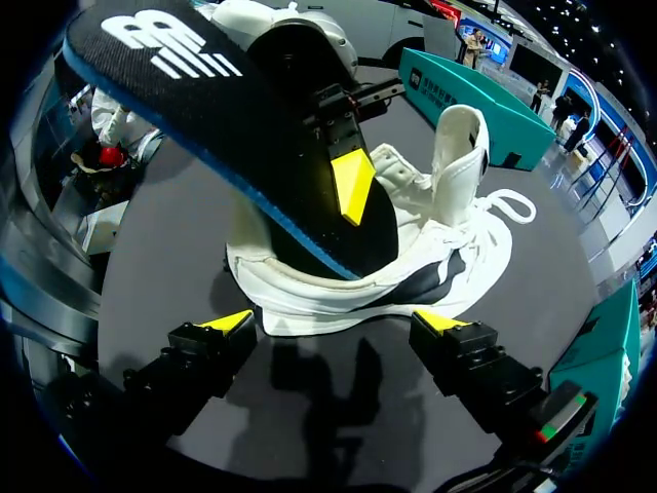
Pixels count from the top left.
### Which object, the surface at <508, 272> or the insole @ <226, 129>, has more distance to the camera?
Of the surface at <508, 272> and the insole @ <226, 129>, the more remote from the camera is the surface at <508, 272>.

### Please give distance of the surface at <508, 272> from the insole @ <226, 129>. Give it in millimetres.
The actual distance between the surface at <508, 272> and the insole @ <226, 129> is close to 335 millimeters.

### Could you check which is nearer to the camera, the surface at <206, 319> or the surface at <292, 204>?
Of the surface at <206, 319> and the surface at <292, 204>, the lower depth value goes to the surface at <292, 204>.

